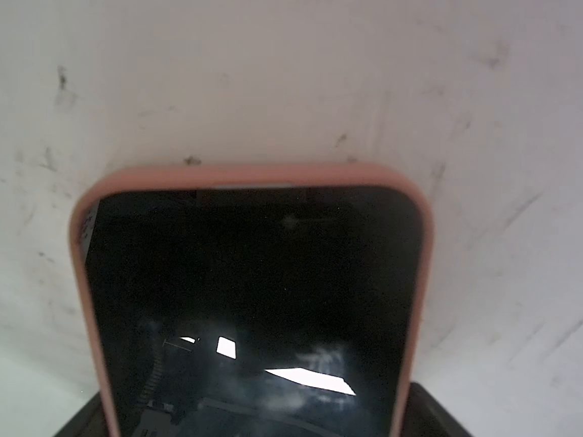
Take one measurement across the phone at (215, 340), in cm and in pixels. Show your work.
Physical size ~ 7.3 cm
Edge pixels: (89, 340), (416, 340)
Size in the image = 416 - 89 = 327 px
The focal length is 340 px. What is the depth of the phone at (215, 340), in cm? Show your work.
Distance from the camera = focal length * physical size / size in the image = 340 * 7.3 / 327 = 7.6 cm
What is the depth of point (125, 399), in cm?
8.0
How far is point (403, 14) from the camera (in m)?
0.067
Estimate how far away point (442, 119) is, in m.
0.073
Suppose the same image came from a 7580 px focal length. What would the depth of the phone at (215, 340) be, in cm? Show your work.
Distance from the camera = focal length * physical size / size in the image = 7580 * 7.3 / 327 = 169.2 cm
